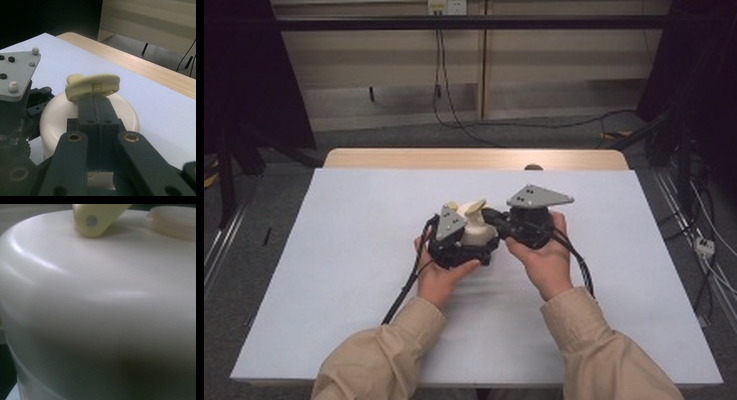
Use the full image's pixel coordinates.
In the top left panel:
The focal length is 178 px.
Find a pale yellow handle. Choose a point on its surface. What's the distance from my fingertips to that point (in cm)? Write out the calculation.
Where the fingertips would meet: at (89, 108), depth: about 11.2 cm
Pale yellow handle: at (92, 86), depth: about 10.7 cm
Forward = object depth - fingertip depth = 10.7 - 11.2 = -0.5 cm
Right of the fingertips: about 0.1 cm
Down from the fingertips: about -1.3 cm
Distance = sqrt(forward^2 + right^2 + down^2) = sqrt((-0.5)^2 + 0.1^2 + (-1.3)^2) = 1.4 cm
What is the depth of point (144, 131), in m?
0.266
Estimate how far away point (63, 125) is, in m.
0.130
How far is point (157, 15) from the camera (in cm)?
129.5
